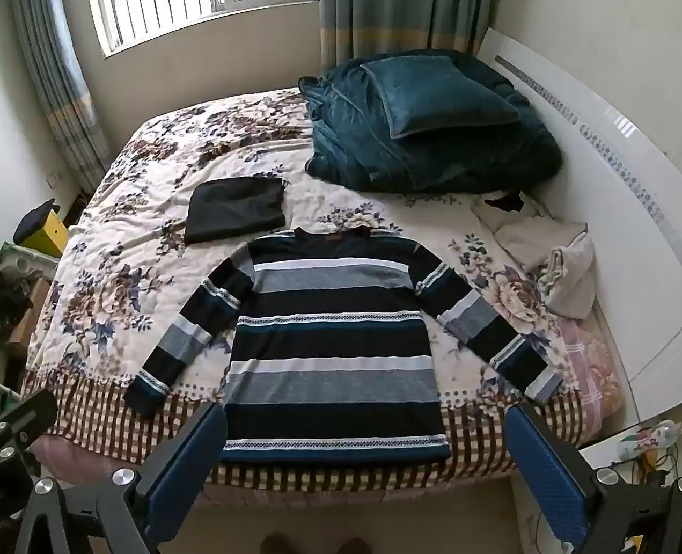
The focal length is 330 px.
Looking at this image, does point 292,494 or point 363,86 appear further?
point 363,86

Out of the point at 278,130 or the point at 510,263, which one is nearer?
the point at 510,263

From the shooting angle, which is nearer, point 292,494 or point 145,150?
point 292,494

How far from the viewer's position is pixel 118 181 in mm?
1310

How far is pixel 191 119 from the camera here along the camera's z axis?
156.8 cm

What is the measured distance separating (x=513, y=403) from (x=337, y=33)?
76.14 inches

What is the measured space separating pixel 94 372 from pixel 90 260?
49.5 cm

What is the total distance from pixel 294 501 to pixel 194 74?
7.554ft

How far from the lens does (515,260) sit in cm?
93.7

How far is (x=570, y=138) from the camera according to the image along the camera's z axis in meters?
0.948

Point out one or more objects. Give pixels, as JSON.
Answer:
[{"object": "white headboard", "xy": [652, 245]}]

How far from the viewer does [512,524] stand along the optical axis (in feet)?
2.802

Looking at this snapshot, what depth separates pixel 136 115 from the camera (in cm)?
184.1

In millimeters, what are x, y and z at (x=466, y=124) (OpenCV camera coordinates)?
(384, -496, 922)

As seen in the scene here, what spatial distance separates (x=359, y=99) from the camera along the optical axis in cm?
118.1

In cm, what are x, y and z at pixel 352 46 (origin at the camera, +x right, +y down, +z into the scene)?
(3.6, -135.3, 160.0)

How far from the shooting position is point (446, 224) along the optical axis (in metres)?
1.031

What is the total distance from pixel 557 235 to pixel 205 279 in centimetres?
109.5
